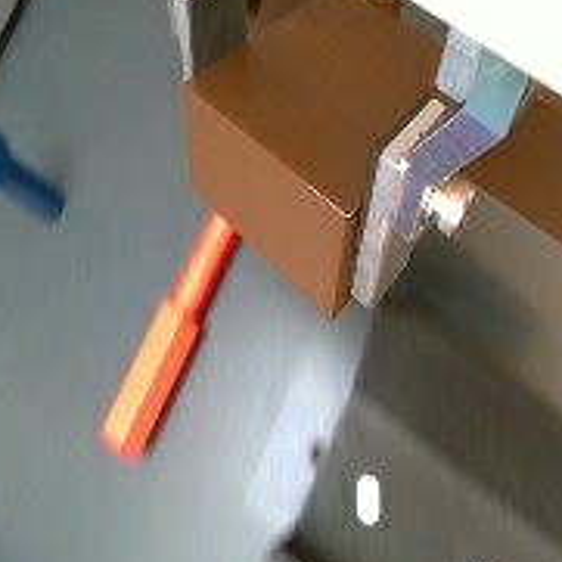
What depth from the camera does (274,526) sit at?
0.708 feet

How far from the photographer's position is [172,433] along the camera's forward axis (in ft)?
0.768

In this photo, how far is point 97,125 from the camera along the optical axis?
0.913 ft

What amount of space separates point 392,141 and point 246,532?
156 mm

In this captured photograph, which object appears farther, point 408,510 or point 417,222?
point 408,510

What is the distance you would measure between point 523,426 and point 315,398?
0.279 ft

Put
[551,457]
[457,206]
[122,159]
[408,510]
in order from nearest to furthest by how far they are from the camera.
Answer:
[457,206]
[551,457]
[408,510]
[122,159]

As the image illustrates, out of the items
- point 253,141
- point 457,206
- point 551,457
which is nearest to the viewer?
point 457,206

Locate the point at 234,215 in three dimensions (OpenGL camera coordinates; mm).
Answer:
(-15, 16, -161)

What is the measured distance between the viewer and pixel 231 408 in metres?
0.230

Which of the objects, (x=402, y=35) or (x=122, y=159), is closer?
(x=402, y=35)

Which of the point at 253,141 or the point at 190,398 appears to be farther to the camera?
the point at 190,398

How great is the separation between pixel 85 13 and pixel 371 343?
23.5 centimetres

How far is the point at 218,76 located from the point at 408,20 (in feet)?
0.440

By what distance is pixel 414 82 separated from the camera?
0.526 ft

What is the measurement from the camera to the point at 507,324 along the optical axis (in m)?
0.211

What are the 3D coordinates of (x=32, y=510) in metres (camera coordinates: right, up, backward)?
(-0.128, -0.089, -0.242)

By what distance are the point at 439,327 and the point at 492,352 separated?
2.3cm

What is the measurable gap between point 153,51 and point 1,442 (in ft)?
0.605

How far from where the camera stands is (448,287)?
0.720ft

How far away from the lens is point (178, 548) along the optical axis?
0.731 feet

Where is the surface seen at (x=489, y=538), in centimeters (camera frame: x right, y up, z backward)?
(8.0, -7.5, -19.0)

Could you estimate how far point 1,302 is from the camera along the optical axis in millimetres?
270
